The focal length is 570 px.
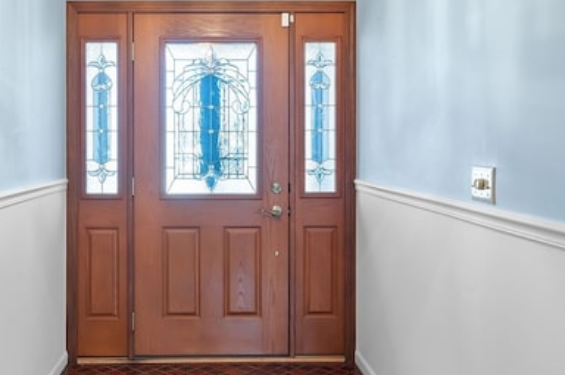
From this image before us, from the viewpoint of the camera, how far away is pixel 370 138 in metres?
3.29

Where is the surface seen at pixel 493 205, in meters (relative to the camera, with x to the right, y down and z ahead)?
(0.66, 0.05, 1.89)

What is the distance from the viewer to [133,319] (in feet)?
11.4

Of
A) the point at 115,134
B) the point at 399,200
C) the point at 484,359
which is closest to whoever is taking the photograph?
the point at 484,359

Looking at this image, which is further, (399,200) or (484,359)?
(399,200)

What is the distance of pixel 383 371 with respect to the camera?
3.09 m

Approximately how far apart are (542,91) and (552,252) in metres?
0.42

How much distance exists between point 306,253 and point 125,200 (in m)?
1.17

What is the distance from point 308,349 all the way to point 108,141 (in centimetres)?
178

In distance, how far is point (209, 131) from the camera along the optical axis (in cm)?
349

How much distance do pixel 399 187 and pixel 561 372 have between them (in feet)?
4.40

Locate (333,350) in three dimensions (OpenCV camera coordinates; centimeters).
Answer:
(30, 100, 365)

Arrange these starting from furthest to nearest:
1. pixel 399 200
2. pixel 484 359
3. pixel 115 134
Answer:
1. pixel 115 134
2. pixel 399 200
3. pixel 484 359

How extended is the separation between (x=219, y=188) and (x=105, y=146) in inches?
29.8

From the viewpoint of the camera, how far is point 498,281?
186cm

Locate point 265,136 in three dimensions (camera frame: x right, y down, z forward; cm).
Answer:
(-11, -32, 353)

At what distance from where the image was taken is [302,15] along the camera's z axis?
3.50 metres

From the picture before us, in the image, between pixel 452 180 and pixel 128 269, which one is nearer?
pixel 452 180

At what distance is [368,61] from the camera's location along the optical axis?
3.30 m

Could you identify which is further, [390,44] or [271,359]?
[271,359]

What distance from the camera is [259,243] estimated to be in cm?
356

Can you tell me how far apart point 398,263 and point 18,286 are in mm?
1776

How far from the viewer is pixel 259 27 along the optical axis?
3469 millimetres
